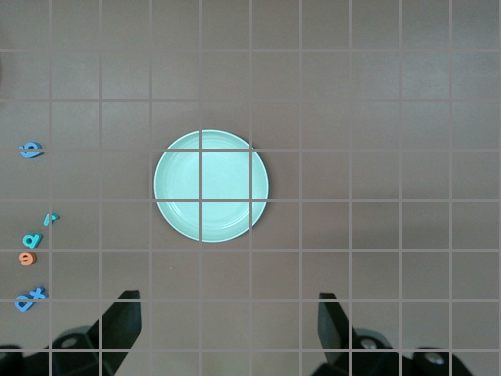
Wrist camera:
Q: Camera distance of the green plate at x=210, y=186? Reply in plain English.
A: The z-distance from the camera to the green plate at x=210, y=186 is 54.5 centimetres.
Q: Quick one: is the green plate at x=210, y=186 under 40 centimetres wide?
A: Yes
